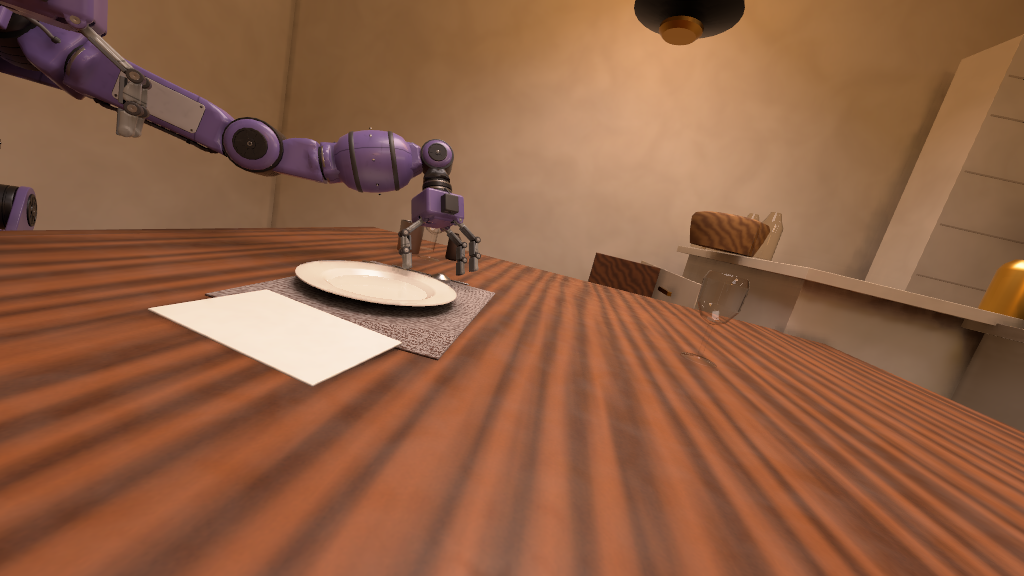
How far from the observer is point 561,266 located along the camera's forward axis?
2839 millimetres

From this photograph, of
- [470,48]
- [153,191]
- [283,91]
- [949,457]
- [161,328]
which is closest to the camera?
[161,328]

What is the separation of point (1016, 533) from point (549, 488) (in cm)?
48.8

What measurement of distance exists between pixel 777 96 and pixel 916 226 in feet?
3.80

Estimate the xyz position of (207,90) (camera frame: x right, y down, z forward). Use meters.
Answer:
(-1.889, -1.225, 2.272)

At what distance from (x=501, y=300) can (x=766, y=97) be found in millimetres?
2772

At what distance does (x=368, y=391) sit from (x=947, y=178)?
10.678ft

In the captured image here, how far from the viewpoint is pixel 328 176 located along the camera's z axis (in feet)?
2.40

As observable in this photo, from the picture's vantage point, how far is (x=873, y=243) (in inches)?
100.84

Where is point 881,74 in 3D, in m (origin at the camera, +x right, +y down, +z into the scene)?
(2.410, -1.393, 2.389)

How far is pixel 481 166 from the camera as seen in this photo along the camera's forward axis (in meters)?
2.78

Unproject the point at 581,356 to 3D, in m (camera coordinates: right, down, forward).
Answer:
(0.107, 0.105, 0.561)

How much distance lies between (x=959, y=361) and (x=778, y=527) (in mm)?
1702

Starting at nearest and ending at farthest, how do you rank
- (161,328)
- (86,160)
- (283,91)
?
1. (161,328)
2. (86,160)
3. (283,91)

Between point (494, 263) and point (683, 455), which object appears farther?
point (494, 263)

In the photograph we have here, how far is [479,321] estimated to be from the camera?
609 millimetres

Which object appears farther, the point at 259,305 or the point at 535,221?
the point at 535,221

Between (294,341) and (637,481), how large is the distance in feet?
1.16

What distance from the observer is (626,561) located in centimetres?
22.0

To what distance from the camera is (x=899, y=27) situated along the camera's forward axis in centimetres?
233.5

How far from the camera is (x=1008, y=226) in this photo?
2.06 meters

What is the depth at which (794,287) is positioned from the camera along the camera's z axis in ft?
4.42

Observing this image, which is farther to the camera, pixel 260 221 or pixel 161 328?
pixel 260 221
